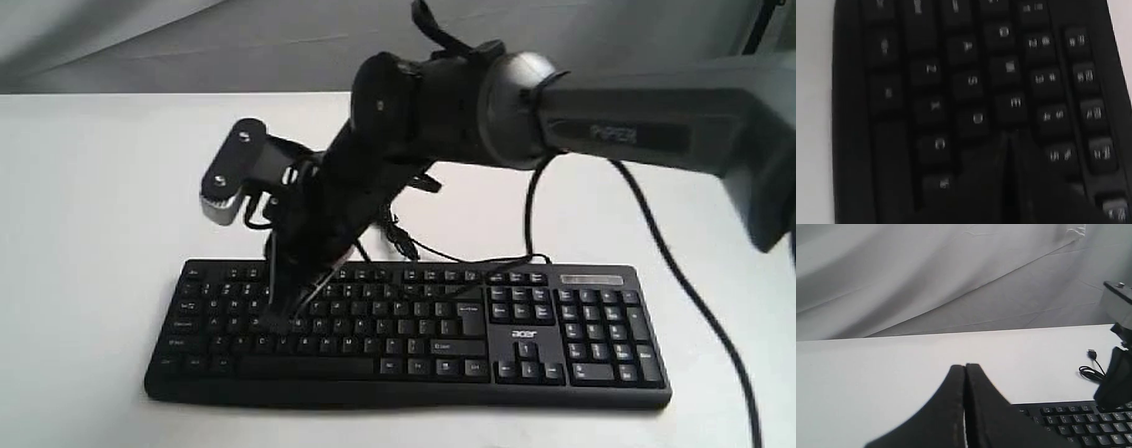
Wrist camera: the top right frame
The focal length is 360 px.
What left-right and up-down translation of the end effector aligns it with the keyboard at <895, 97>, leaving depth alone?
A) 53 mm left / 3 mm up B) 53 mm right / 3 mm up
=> A) 53 mm left / 3 mm up
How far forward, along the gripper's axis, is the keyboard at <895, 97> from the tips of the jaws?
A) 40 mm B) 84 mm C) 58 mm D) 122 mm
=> C) 58 mm
